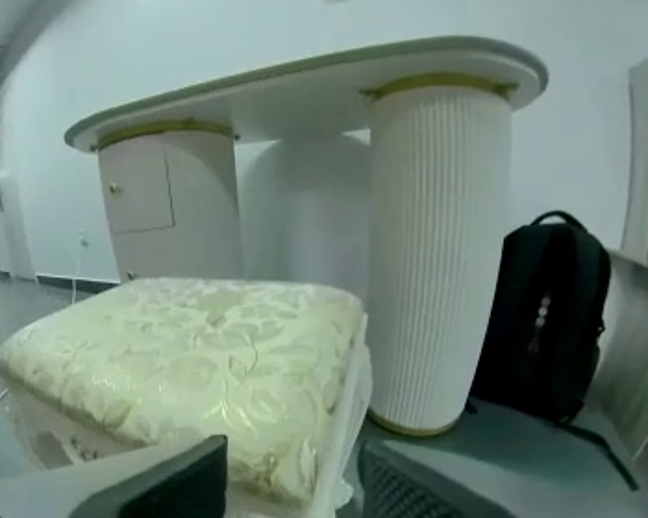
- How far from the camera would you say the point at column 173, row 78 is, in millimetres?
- 711 millimeters.
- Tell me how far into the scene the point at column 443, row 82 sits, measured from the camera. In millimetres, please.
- 409 millimeters.
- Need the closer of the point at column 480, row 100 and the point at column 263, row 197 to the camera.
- The point at column 480, row 100.
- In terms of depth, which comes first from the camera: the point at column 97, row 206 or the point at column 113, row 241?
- The point at column 113, row 241.
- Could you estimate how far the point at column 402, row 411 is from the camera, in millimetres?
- 532 millimeters.
